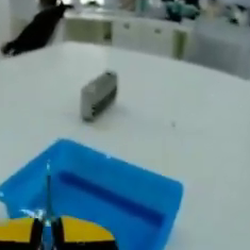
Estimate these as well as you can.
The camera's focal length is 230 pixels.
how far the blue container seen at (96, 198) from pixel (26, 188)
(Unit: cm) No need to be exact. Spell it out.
nine centimetres
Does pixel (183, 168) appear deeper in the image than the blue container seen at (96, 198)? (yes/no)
yes
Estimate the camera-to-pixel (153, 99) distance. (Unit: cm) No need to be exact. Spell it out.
fifty-seven centimetres
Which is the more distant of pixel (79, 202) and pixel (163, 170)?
pixel (163, 170)
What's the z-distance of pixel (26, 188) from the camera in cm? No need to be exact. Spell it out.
twenty-four centimetres
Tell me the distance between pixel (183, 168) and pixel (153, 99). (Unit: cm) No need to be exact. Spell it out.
twenty-five centimetres
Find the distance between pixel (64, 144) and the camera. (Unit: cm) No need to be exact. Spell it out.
twenty-eight centimetres
